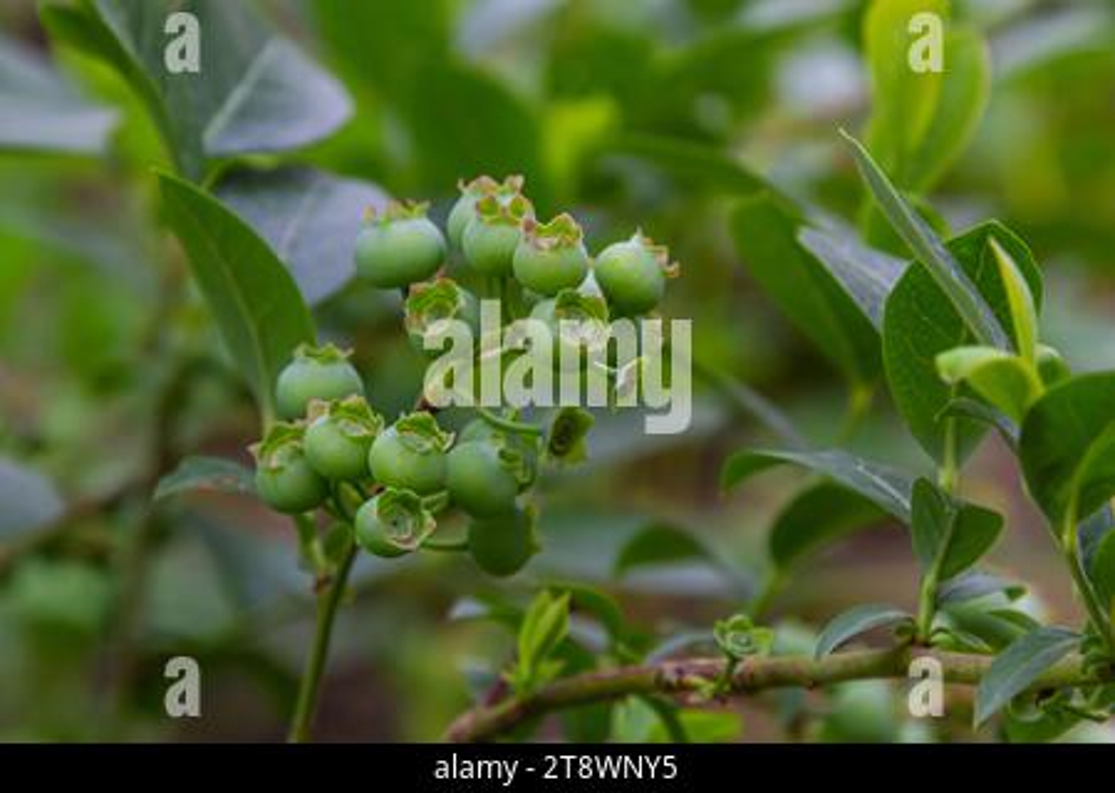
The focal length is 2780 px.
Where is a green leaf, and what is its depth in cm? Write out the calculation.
Location: (239, 286)
Edge pixels: (167, 174), (273, 415)
Size in pixels = √((273 − 167)² + (415 − 174)²) = 263 px
True size ≈ 3.5 cm
Distance from the camera = focal length × true size ÷ size in pixels = 2780 × 3.5 ÷ 263 = 37.0 cm
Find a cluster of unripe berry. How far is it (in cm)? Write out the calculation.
Location: (417, 444)
Edge pixels: (343, 519), (571, 216)
Size in pixels = √((571 − 343)² + (519 − 216)²) = 379 px
True size ≈ 4.5 cm
Distance from the camera = focal length × true size ÷ size in pixels = 2780 × 4.5 ÷ 379 = 33.0 cm
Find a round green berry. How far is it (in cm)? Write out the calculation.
Location: (400, 249)
Edge pixels: (358, 268), (437, 229)
Size in pixels = √((437 − 358)² + (268 − 229)²) = 88 px
True size ≈ 1.1 cm
Distance from the camera = focal length × true size ÷ size in pixels = 2780 × 1.1 ÷ 88 = 34.8 cm
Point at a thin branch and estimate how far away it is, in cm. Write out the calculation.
Location: (739, 682)
Edge pixels: (447, 732), (1111, 677)
Size in pixels = √((1111 − 447)² + (732 − 677)²) = 666 px
True size ≈ 8.3 cm
Distance from the camera = focal length × true size ÷ size in pixels = 2780 × 8.3 ÷ 666 = 34.6 cm
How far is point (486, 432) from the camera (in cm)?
32.9
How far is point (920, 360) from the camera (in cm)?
33.9
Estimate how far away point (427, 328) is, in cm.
32.8
